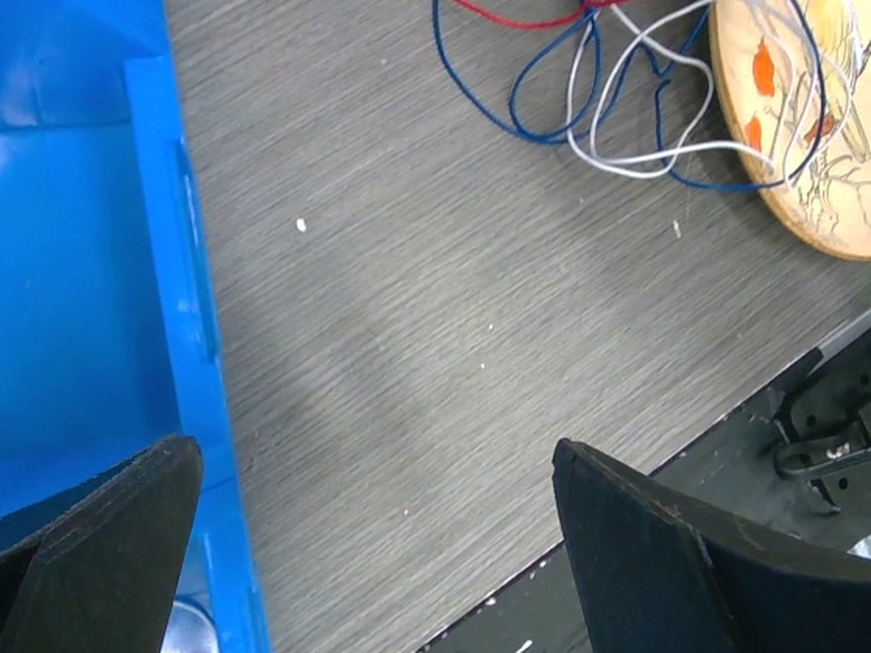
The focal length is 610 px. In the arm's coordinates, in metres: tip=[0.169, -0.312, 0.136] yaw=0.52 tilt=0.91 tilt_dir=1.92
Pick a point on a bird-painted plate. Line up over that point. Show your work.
Bird-painted plate: pixel (832, 209)
Spot straight below the gripper: (317, 422)
Offset right in the picture ≈ 0.259 m
Offset up in the picture ≈ 0.105 m
Picture right, in the arm's axes = (cos(yaw), sin(yaw)) = (cos(0.52), sin(0.52)) = (0.868, 0.497)
Picture up, in the arm's axes = (-sin(yaw), cos(yaw)) = (-0.497, 0.868)
Move = offset right × picture right + offset up × picture up = 0.259 × (0.868, 0.497) + 0.105 × (-0.497, 0.868) = (0.173, 0.220) m
Target = tip + move = (0.169, -0.312) + (0.173, 0.220) = (0.342, -0.092) m
Length of the move = √(0.173² + 0.220²) = 0.280 m
Lined up already (within 0.02 m)? 0.280 ≥ 0.02, so no
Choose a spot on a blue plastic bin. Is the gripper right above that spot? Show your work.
Blue plastic bin: pixel (53, 334)
Spot straight below the gripper: (317, 422)
Offset right in the picture ≈ -0.104 m
Offset up in the picture ≈ 0.035 m
Picture right, in the arm's axes = (cos(yaw), sin(yaw)) = (cos(0.52), sin(0.52)) = (0.868, 0.497)
Picture up, in the arm's axes = (-sin(yaw), cos(yaw)) = (-0.497, 0.868)
Move = offset right × picture right + offset up × picture up = -0.104 × (0.868, 0.497) + 0.035 × (-0.497, 0.868) = (-0.108, -0.021) m
Target = tip + move = (0.169, -0.312) + (-0.108, -0.021) = (0.061, -0.333) m
Length of the move = √((-0.108)² + (-0.021)²) = 0.110 m
Lined up (within 0.02 m)? 0.110 ≥ 0.02, so no
